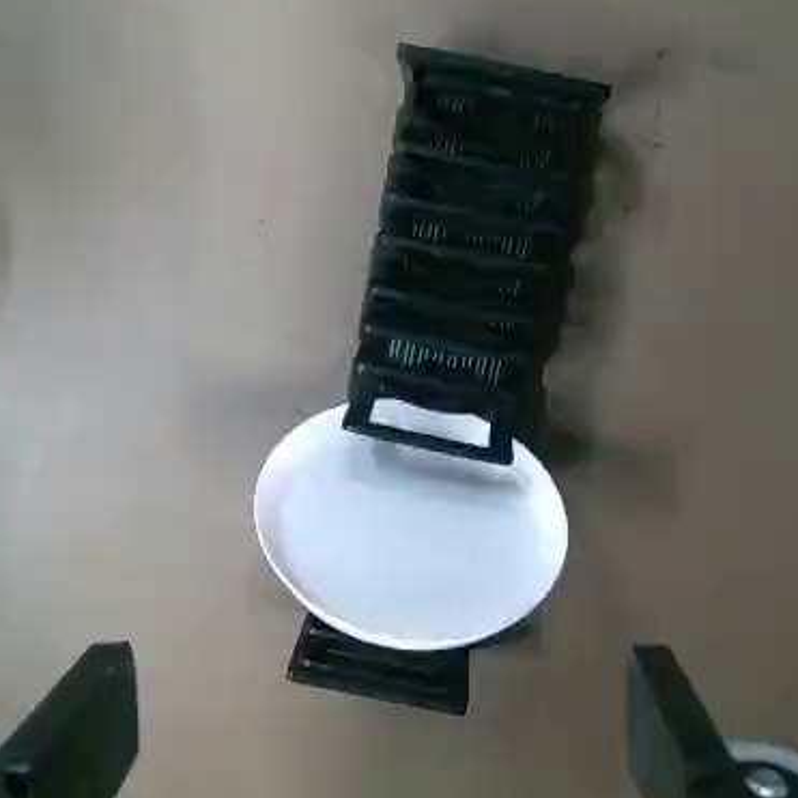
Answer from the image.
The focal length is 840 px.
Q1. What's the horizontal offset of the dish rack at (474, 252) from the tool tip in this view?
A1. Approximately 33 millimetres to the right.

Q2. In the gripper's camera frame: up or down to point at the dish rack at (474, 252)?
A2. The gripper should go up.

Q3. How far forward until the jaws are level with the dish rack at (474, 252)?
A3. Around 370 millimetres to go.

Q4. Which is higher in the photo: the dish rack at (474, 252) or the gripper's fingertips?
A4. The dish rack at (474, 252) is higher in the photo.

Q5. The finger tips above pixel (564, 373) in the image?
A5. No.

